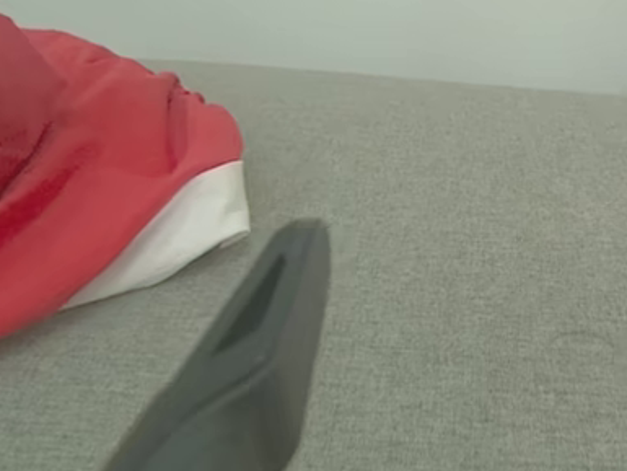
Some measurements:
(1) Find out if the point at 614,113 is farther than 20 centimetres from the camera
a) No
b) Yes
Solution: b
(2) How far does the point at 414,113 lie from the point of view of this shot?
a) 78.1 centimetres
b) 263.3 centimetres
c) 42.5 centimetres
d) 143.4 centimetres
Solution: c
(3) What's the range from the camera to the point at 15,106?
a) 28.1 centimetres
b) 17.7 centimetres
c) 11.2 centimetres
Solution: a
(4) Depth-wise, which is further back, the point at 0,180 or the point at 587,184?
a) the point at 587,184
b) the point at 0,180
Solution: a
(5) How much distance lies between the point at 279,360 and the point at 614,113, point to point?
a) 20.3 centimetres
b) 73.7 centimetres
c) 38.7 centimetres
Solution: c
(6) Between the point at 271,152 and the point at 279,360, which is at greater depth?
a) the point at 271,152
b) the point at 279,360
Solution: a
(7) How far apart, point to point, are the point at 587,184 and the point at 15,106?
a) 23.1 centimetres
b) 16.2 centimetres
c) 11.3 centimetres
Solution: a
